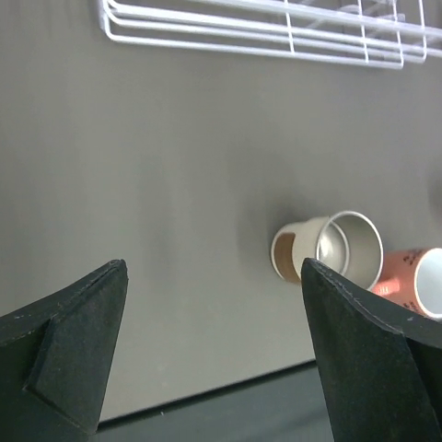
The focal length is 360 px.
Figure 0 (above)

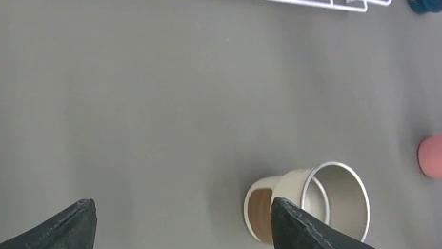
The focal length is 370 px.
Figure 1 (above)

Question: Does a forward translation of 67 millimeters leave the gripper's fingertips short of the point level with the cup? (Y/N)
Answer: Y.

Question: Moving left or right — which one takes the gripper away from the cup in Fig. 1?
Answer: Left.

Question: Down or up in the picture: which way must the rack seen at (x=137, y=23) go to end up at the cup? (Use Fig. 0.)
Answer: Down.

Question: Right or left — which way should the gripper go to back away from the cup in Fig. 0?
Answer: Left.

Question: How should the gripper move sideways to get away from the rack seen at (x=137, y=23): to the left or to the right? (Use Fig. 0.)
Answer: Right.

